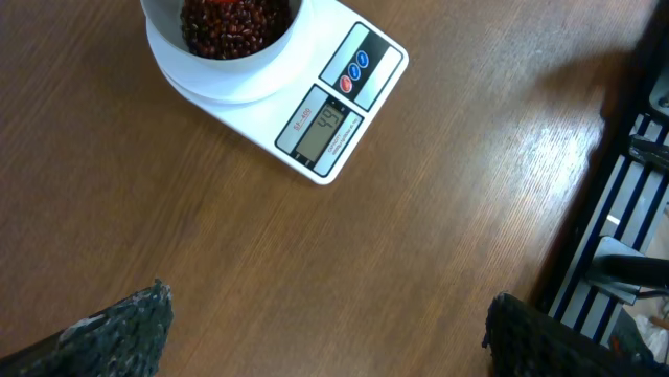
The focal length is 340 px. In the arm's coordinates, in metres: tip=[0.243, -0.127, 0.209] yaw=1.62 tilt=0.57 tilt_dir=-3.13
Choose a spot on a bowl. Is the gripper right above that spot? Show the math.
Bowl: at (261, 61)
Where the gripper would land: (327, 253)
Error right in the image ~ -0.053 m
Error up in the image ~ 0.152 m
Image right, in the arm's axes = (cos(yaw), sin(yaw)) = (cos(1.62), sin(1.62)) = (-0.049, 0.999)
Image up, in the arm's axes = (-sin(yaw), cos(yaw)) = (-0.999, -0.049)
Move = error right * image right + error up * image up = -0.053 * (-0.049, 0.999) + 0.152 * (-0.999, -0.049) = (-0.149, -0.060) m
Target = tip + move = (0.243, -0.127) + (-0.149, -0.060) = (0.094, -0.187) m
Distance to move = sqrt((-0.149)**2 + (-0.060)**2) = 0.161 m
Lined up (within 0.02 m)? 0.161 >= 0.02, so no
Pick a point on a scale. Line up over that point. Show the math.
Scale: at (300, 105)
Where the gripper would land: (327, 253)
Error right in the image ~ -0.026 m
Error up in the image ~ 0.132 m
Image right, in the arm's axes = (cos(yaw), sin(yaw)) = (cos(1.62), sin(1.62)) = (-0.049, 0.999)
Image up, in the arm's axes = (-sin(yaw), cos(yaw)) = (-0.999, -0.049)
Move = error right * image right + error up * image up = -0.026 * (-0.049, 0.999) + 0.132 * (-0.999, -0.049) = (-0.131, -0.032) m
Target = tip + move = (0.243, -0.127) + (-0.131, -0.032) = (0.112, -0.159) m
Distance to move = sqrt((-0.131)**2 + (-0.032)**2) = 0.135 m
Lined up before moving (within 0.02 m)? 0.135 >= 0.02, so no
